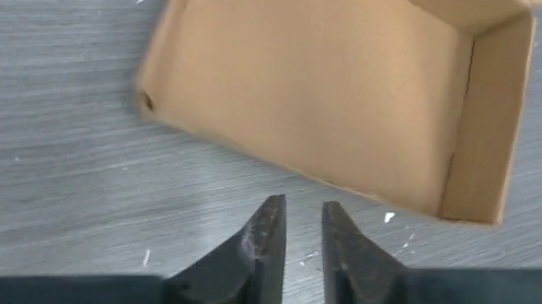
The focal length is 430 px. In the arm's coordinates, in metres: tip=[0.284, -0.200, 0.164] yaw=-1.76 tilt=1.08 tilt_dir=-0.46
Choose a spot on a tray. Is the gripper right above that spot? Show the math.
Tray: pixel (326, 86)
Spot straight below the gripper: (201, 206)
Offset right in the picture ~ 0.093 m
Offset up in the picture ~ 0.093 m
Picture right, in the arm's axes = (cos(yaw), sin(yaw)) = (cos(-1.76), sin(-1.76)) = (-0.188, -0.982)
Picture up, in the arm's axes = (-sin(yaw), cos(yaw)) = (0.982, -0.188)
Move = offset right * picture right + offset up * picture up = 0.093 * (-0.188, -0.982) + 0.093 * (0.982, -0.188) = (0.074, -0.109) m
Target = tip + move = (0.284, -0.200) + (0.074, -0.109) = (0.358, -0.309) m
Length of the move = sqrt(0.074**2 + (-0.109)**2) = 0.132 m
Lined up (within 0.02 m)? 0.132 >= 0.02, so no
